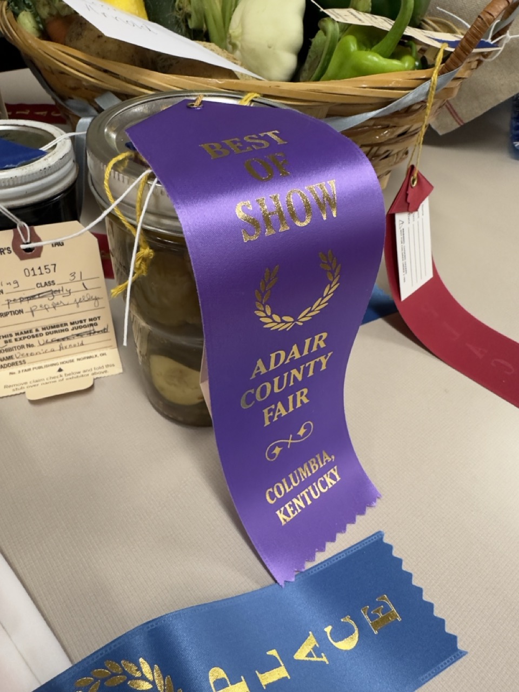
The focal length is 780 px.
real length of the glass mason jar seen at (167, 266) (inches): 5
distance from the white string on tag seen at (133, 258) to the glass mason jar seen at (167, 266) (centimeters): 2
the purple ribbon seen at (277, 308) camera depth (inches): 10
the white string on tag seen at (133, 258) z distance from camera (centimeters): 26
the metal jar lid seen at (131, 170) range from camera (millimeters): 263
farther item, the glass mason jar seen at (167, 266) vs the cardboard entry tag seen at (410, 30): cardboard entry tag
